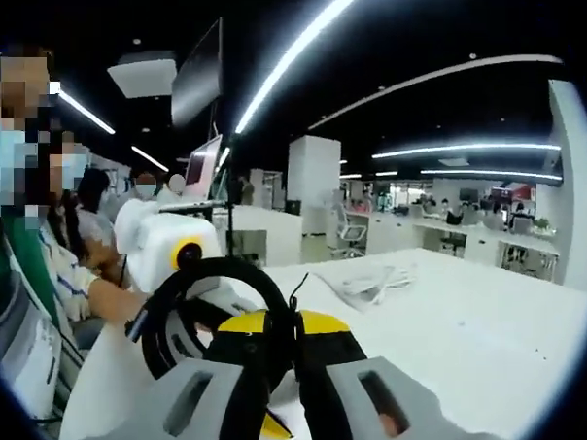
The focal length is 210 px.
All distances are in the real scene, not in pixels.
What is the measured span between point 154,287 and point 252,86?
3.395 meters

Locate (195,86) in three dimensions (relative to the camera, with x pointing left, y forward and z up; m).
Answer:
(0.357, 0.582, 0.499)

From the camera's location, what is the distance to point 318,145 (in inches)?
164.92

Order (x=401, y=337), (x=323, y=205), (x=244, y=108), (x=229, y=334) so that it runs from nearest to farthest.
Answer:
(x=229, y=334)
(x=401, y=337)
(x=244, y=108)
(x=323, y=205)

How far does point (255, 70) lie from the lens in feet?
7.444

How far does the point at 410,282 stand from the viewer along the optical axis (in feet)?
1.532

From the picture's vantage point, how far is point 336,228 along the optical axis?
3345 mm

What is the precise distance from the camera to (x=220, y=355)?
0.062 metres

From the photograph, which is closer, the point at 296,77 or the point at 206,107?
the point at 206,107

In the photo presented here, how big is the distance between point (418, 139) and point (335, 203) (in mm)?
2533

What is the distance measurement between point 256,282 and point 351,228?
9.916 feet

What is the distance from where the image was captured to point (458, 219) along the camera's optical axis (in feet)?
7.133

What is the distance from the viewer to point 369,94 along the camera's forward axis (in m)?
2.597

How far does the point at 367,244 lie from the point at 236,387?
3.008 m

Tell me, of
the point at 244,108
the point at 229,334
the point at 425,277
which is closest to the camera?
the point at 229,334

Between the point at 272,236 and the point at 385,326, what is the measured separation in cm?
176.8

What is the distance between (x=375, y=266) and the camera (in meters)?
0.625

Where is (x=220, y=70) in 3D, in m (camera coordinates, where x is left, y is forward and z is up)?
(0.213, 0.463, 0.448)

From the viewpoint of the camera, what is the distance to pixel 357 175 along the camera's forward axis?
5234 millimetres

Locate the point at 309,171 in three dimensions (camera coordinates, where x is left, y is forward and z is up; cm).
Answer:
(-33.1, 412.6, 99.6)

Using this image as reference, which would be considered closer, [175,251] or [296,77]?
[175,251]

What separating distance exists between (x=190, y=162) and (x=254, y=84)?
101.03 inches

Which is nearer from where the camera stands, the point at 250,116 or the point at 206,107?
the point at 206,107
